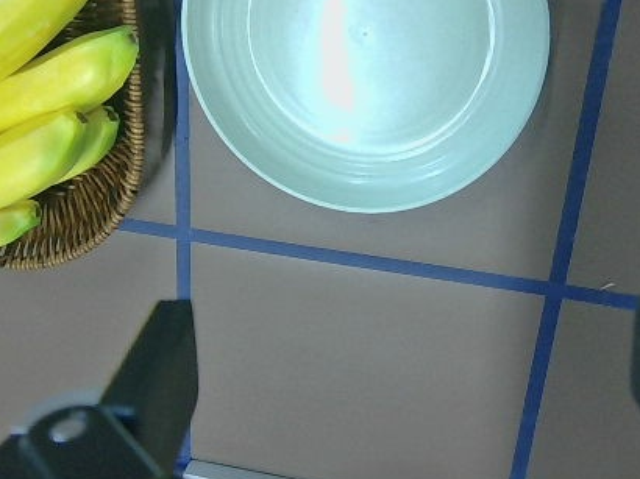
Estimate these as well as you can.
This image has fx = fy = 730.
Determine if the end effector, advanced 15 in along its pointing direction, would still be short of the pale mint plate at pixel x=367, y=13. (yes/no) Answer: no
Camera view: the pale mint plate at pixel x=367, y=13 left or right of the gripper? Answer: left
